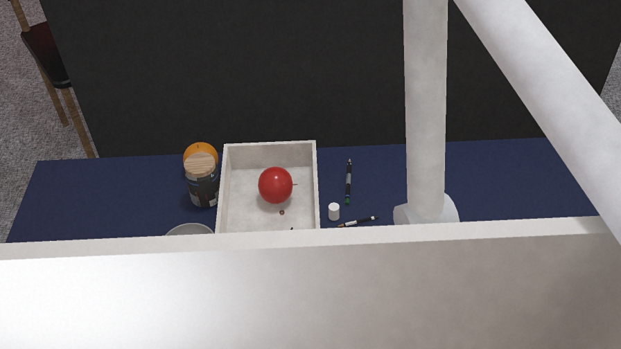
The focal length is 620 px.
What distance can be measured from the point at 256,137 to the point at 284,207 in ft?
1.93

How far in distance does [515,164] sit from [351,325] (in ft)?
2.79

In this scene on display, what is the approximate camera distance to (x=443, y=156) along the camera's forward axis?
94.3 cm

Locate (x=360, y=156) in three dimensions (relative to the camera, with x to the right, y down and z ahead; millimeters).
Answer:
(113, -40, 1409)

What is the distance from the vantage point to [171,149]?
6.155 feet

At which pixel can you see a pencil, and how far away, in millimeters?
[358, 221], 1266 millimeters

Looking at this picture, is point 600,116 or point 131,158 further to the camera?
point 131,158

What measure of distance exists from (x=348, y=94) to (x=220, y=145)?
42.4 centimetres

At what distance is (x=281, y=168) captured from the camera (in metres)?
1.28

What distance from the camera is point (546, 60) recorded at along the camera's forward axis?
0.59 meters

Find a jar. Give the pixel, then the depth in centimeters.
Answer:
(202,179), 124.9 centimeters

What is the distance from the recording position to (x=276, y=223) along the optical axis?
1274 mm

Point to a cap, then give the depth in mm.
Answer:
(333, 211), 1257 mm

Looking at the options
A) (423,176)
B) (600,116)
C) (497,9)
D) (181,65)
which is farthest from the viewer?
(181,65)

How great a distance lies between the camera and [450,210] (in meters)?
1.00

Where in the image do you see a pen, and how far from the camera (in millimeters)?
[348,183], 1338 millimeters

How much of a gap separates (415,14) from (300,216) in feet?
1.91

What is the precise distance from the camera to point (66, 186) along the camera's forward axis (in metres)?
1.37

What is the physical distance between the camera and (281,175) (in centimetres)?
126.6

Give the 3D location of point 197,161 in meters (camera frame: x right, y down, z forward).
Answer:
(-0.230, -0.026, 1.259)

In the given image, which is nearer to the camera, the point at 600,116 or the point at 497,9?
the point at 600,116
